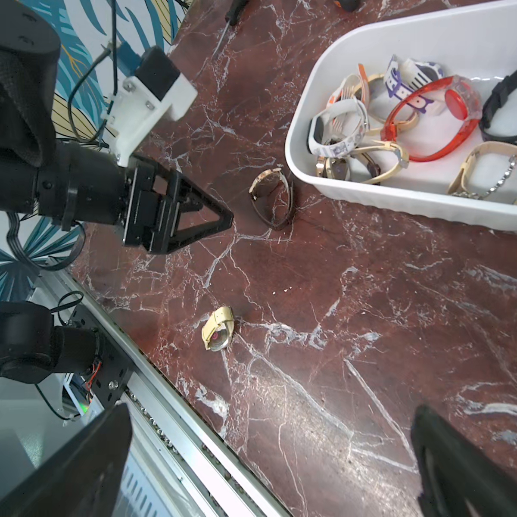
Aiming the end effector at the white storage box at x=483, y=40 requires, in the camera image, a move up.
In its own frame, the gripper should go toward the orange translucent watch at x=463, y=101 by 0.169 m to the right and 0.086 m up.
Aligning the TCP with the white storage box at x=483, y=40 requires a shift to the right.
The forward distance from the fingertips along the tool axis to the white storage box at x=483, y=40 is 0.246 m.
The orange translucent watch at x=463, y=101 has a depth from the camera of 0.251 m.
